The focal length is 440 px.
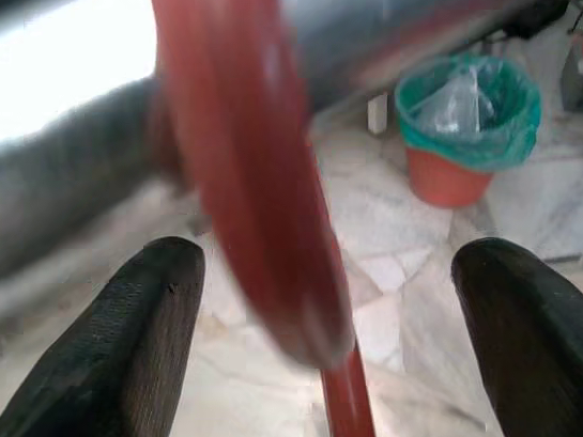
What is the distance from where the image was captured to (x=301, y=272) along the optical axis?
2.44 inches

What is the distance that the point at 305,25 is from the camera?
0.074 meters

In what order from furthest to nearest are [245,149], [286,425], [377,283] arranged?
[377,283]
[286,425]
[245,149]

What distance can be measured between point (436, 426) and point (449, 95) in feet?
2.148

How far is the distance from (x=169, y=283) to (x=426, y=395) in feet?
2.720

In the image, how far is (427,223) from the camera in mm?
1025

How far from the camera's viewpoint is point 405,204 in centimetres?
107.3

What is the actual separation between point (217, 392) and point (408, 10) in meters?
0.893

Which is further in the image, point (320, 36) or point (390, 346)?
point (390, 346)

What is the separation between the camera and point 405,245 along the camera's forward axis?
3.271 ft

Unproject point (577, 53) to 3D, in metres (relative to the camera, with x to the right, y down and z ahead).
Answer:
(0.740, -0.427, 1.120)

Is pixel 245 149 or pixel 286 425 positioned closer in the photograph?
pixel 245 149

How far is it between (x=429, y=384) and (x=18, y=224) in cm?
85.2

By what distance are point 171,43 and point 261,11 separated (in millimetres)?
12

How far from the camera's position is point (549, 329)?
0.209 ft

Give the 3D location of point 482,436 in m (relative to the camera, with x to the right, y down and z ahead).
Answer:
(0.334, 0.381, 0.736)

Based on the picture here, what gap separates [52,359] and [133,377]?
0.012m

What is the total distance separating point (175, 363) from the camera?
82mm

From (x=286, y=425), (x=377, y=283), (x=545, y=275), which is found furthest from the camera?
(x=377, y=283)

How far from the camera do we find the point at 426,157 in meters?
0.914

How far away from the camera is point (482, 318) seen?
0.279 feet

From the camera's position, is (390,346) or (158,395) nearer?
(158,395)

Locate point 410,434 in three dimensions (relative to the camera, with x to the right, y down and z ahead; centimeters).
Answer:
(21.3, 38.8, 76.0)
